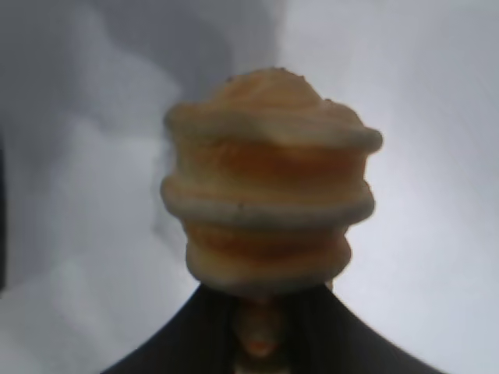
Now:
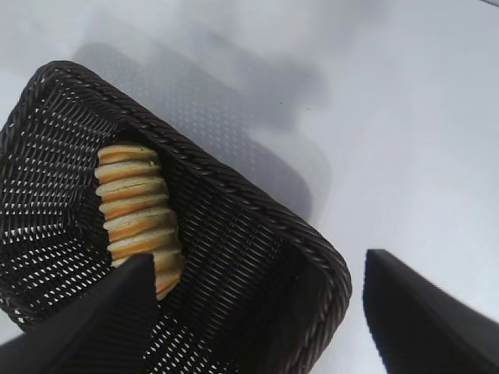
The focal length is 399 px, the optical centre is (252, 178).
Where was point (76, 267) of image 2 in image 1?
out of view
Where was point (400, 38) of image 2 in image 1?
out of view
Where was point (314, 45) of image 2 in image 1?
out of view
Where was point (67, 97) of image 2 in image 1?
out of view
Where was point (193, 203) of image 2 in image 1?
out of view
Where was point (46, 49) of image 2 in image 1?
out of view
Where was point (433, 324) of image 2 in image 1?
on the gripper
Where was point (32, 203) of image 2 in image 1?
out of view
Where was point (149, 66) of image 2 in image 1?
out of view
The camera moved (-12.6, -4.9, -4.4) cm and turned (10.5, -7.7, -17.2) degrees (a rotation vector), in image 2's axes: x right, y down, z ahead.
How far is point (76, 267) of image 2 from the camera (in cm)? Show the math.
Match in image 1: out of view, so can't triangulate
Depth by eye ≈ 37.6 cm
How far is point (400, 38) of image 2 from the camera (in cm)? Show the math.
Match in image 1: out of view, so can't triangulate
Depth by eye ≈ 36.8 cm
